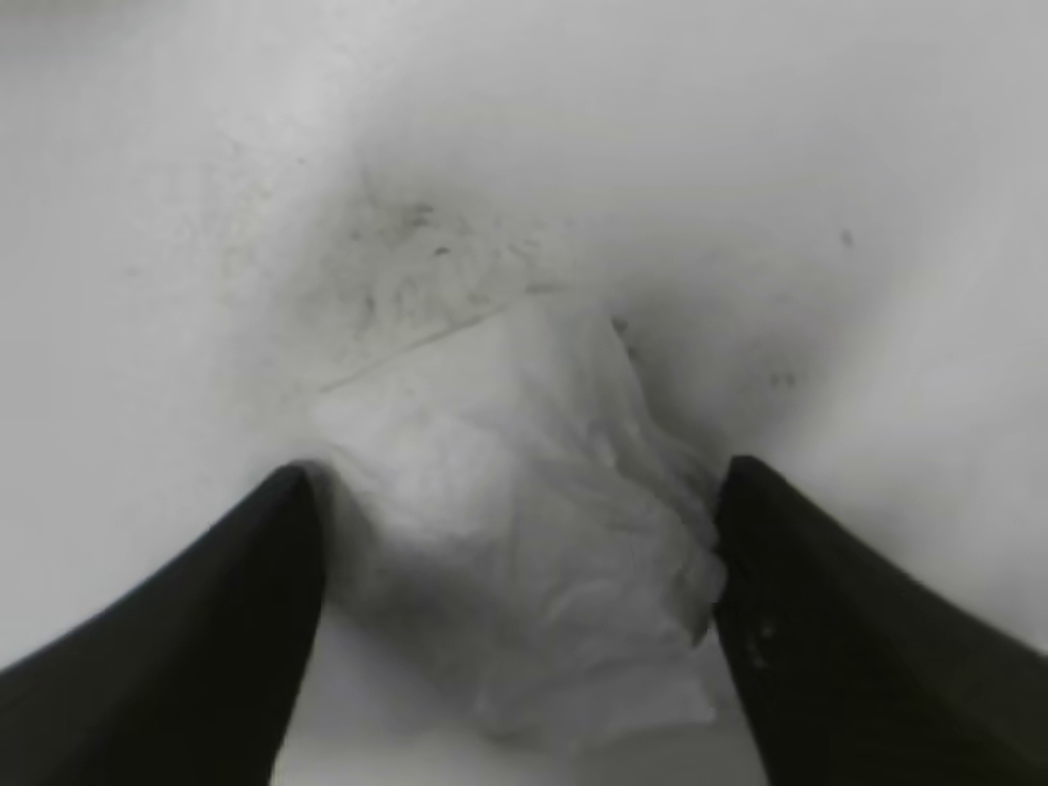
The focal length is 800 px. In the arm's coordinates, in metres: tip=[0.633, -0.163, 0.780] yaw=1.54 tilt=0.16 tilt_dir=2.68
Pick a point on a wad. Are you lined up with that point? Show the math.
Wad: at (526, 523)
Where the gripper would land: (519, 531)
Gap right in the image ≈ 0.000 m
Gap up in the image ≈ 0.011 m
Image right, in the arm's axes = (cos(yaw), sin(yaw)) = (cos(1.54), sin(1.54)) = (0.031, 1.000)
Image up, in the arm's axes = (-sin(yaw), cos(yaw)) = (-1.000, 0.031)
Move = gap right * image right + gap up * image up = 0.000 * (0.031, 1.000) + 0.011 * (-1.000, 0.031) = (-0.011, 0.000) m
Target = tip + move = (0.633, -0.163) + (-0.011, 0.000) = (0.622, -0.163) m
Distance to move = sqrt((-0.011)^2 + 0.000^2) = 0.011 m
Lined up (within 0.02 m)? 0.011 < 0.02, so yes
